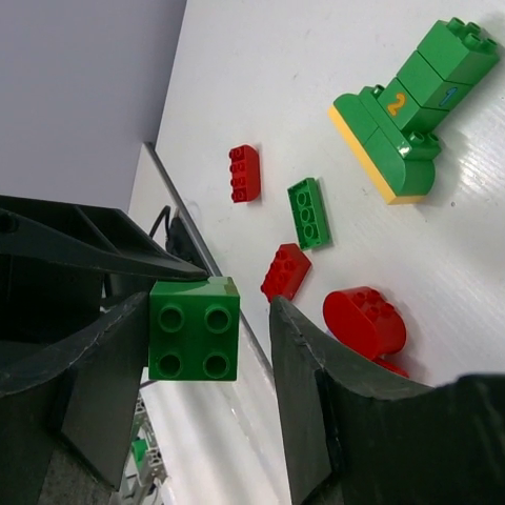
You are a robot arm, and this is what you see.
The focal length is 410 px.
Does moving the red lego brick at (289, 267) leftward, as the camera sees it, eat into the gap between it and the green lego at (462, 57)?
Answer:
no
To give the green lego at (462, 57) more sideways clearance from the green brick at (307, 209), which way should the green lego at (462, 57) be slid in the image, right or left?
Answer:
right
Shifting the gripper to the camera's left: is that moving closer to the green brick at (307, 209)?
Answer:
no
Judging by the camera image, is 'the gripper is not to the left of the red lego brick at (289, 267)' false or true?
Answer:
false
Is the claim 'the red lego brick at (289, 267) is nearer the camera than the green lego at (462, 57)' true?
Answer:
no
